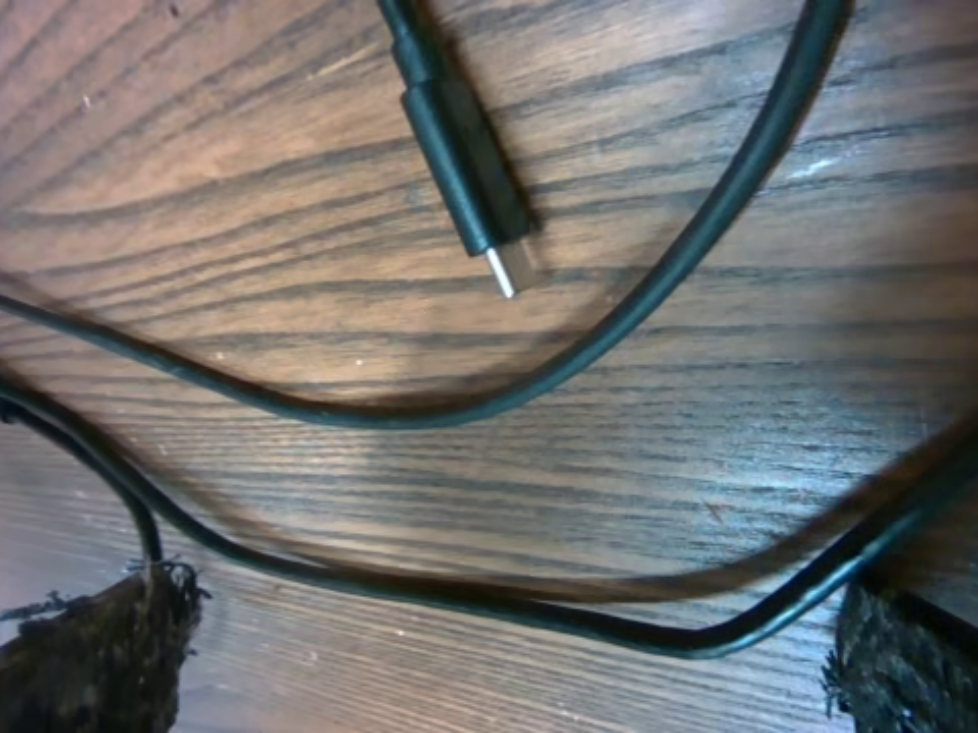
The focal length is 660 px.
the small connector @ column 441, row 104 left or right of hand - left
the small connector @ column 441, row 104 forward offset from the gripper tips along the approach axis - 2.2 centimetres
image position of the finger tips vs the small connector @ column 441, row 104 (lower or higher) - lower
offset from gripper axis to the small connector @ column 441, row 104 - left 1.1 centimetres / up 6.6 centimetres
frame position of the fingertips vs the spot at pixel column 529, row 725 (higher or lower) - higher
